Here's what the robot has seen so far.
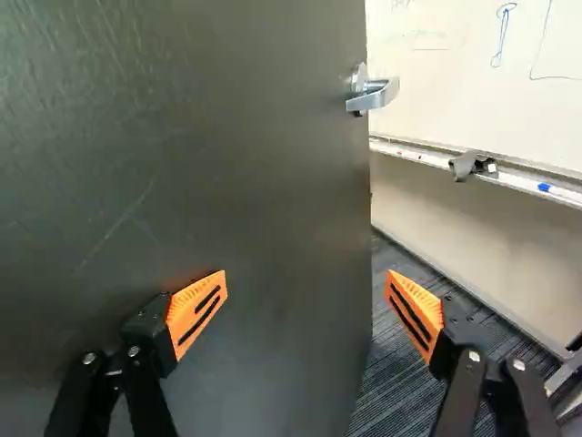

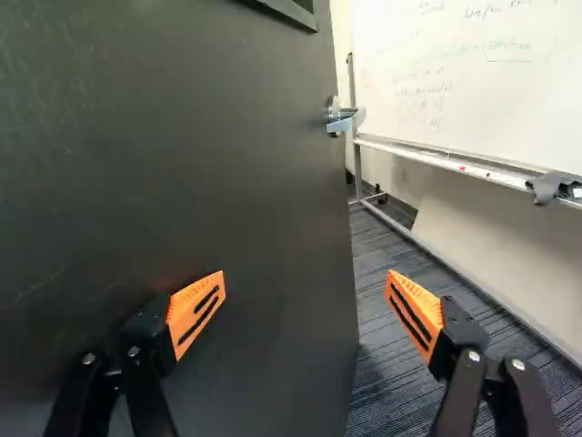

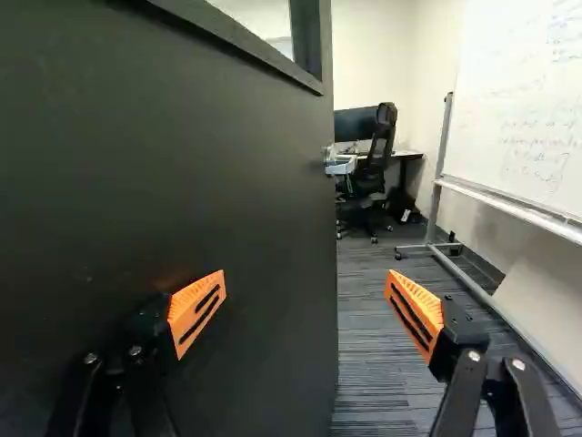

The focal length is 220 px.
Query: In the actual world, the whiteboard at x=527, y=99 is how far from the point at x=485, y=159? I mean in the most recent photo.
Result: 32.4cm
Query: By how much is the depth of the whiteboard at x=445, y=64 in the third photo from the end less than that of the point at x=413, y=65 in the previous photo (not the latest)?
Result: 32.2cm
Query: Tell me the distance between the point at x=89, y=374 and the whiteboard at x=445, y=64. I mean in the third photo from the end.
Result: 106.6cm
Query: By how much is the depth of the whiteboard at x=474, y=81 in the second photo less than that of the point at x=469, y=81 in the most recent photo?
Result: 44.7cm
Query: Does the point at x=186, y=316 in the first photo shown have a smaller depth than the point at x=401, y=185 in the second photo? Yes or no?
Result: yes
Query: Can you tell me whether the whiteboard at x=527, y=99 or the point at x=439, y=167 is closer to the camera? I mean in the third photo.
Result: the whiteboard at x=527, y=99
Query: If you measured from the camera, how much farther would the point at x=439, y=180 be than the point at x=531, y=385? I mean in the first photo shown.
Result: 96.1cm
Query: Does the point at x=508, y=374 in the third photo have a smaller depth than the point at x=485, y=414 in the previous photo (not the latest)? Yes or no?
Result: yes
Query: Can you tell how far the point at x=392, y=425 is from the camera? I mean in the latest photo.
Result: 84.1cm
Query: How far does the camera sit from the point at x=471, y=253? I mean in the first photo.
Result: 102.2cm
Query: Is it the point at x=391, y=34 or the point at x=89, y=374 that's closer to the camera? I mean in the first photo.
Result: the point at x=89, y=374
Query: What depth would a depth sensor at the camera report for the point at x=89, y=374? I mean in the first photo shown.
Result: 9.3cm
